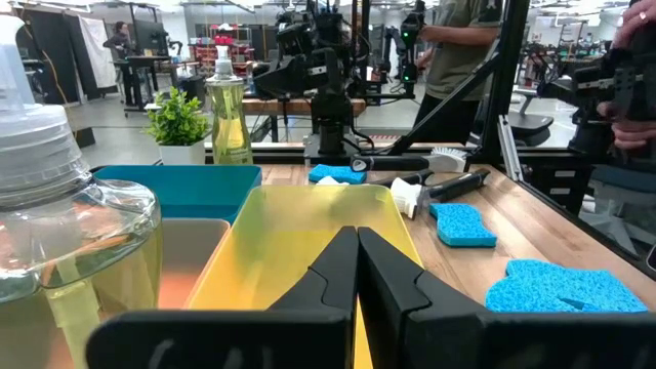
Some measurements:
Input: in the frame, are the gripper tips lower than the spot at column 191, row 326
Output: No.
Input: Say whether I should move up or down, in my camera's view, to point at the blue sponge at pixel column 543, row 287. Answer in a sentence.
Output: Move down in the image.
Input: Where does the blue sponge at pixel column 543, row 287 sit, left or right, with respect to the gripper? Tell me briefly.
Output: Looks like right.
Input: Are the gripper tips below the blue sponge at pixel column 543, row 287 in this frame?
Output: No.
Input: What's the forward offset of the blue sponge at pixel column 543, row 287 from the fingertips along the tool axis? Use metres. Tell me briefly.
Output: Estimated 0.200 meters.
